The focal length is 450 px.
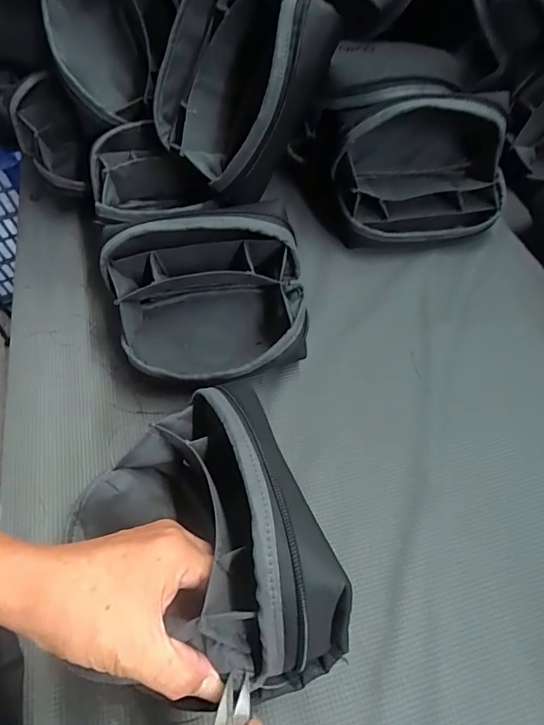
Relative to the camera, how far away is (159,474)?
1.066 feet

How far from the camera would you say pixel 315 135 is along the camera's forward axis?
0.46 metres

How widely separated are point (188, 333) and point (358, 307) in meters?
0.17

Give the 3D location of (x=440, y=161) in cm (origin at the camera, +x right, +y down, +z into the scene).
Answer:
(17.9, -21.3, 47.7)

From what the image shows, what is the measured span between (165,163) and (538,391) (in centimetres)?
43.8

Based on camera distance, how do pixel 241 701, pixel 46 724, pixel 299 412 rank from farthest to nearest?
pixel 299 412 → pixel 46 724 → pixel 241 701

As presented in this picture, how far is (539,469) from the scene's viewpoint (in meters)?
0.39

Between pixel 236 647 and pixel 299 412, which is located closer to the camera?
pixel 236 647

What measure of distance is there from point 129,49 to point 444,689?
685 mm

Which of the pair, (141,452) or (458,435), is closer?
(141,452)

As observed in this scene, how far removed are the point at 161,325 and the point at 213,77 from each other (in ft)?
0.74

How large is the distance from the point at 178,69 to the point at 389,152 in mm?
224

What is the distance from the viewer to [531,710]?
0.29m

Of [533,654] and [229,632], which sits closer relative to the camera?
[229,632]

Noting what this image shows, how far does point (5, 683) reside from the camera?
0.28 meters

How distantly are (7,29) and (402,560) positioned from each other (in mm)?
723

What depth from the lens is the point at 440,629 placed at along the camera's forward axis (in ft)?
1.03

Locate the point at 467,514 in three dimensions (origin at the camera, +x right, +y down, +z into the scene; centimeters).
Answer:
(15.7, 12.2, 36.1)

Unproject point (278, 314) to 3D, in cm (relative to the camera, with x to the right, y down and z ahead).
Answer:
(0.6, -4.7, 43.4)

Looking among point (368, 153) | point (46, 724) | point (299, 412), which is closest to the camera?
point (46, 724)

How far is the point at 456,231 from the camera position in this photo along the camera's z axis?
0.48m

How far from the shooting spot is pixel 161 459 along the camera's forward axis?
310mm

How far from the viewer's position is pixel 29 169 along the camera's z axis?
0.56 m
